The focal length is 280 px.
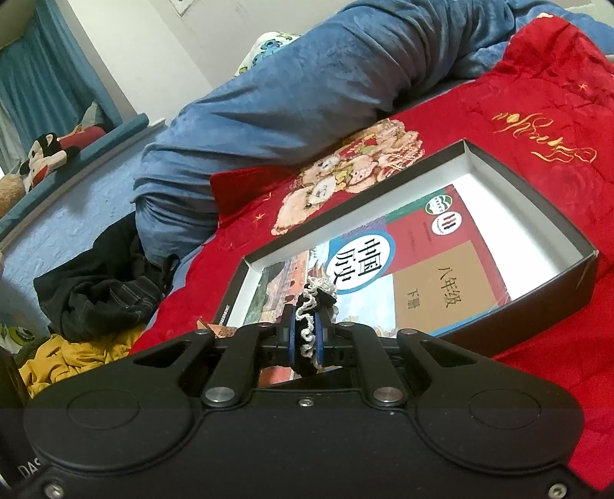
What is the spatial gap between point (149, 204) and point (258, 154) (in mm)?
329

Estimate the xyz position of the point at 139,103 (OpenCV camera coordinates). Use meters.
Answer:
(-0.730, -0.609, 1.002)

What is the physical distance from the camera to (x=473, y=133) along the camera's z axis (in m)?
0.335

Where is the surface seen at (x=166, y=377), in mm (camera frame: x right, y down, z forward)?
(-34, 33, 58)

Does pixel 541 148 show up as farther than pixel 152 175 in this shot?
No

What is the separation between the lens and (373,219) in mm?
317

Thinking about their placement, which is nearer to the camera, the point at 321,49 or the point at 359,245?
the point at 359,245

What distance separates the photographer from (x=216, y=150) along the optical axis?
619 mm

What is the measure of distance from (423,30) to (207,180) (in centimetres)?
62.0

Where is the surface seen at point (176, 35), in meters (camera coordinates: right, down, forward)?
(-0.706, -1.131, 1.149)

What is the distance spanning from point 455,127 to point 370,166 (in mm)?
159

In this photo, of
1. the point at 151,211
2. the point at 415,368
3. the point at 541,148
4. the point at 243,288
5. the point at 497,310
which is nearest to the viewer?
the point at 415,368

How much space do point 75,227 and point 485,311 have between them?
3.611ft

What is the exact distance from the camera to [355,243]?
30.9 centimetres

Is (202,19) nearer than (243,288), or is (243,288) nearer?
(243,288)

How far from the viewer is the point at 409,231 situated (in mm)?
266

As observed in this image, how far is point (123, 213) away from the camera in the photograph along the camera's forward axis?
35.84 inches

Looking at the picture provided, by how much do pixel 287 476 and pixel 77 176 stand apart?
3.631 ft

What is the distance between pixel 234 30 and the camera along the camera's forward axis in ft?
3.472

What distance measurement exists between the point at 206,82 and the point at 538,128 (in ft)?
4.960

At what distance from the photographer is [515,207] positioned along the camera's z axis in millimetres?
194

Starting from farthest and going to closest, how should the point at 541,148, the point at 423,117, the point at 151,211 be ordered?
the point at 151,211 → the point at 423,117 → the point at 541,148

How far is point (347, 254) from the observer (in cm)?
30.5
